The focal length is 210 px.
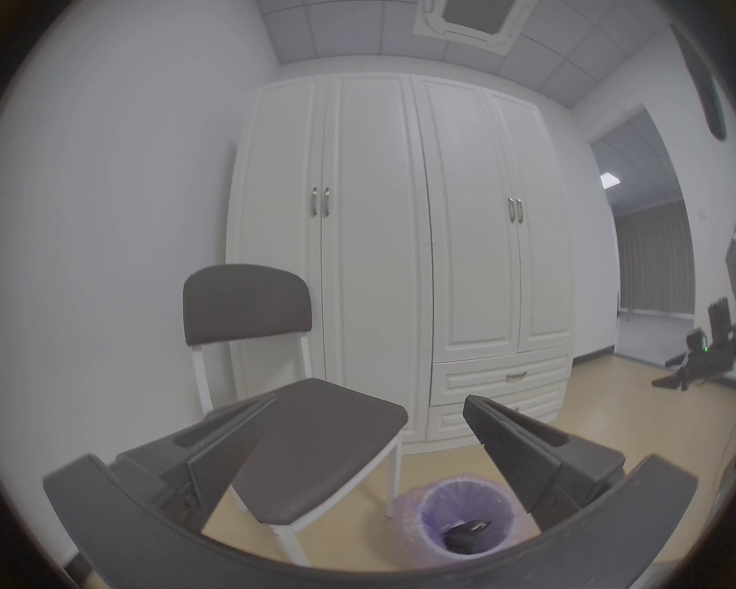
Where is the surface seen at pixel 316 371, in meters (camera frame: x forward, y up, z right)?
(0.726, -0.286, -0.194)

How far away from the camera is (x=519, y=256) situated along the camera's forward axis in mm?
728

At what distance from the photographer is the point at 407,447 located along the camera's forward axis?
0.74 metres

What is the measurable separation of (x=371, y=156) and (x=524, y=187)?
0.69 meters

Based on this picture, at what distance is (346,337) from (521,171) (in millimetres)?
1069

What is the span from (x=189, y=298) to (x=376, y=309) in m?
0.56

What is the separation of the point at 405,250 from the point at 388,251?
6.3 centimetres

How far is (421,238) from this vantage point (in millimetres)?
721

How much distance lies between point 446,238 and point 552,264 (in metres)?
0.55

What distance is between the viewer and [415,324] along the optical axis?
0.73 meters

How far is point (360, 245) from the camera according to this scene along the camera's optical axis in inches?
28.29

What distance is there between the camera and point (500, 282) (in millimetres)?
730

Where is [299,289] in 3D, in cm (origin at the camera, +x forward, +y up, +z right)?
(65.6, 1.7, -22.6)

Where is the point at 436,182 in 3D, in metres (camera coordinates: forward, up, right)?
(0.717, 0.437, 0.265)

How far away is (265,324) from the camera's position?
54.0 cm

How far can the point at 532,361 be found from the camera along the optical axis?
2.396 ft

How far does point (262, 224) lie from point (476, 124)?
1044 mm

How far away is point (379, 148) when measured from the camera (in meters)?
0.71
